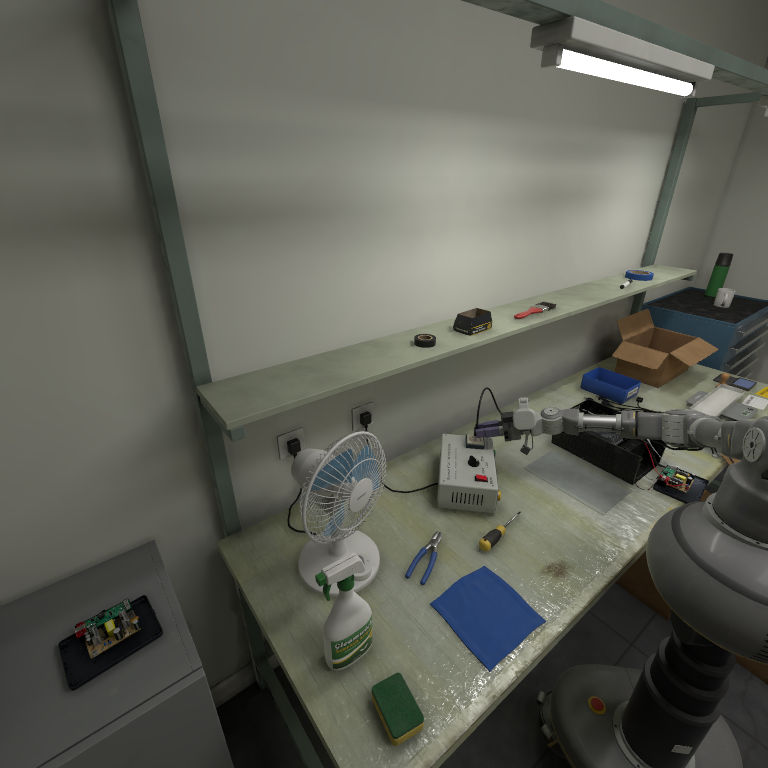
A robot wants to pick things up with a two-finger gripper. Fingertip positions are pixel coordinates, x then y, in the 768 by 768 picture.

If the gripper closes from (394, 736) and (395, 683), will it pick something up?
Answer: No

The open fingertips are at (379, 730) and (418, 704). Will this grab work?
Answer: Yes

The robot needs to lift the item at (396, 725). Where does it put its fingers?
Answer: [[375, 723], [414, 694]]

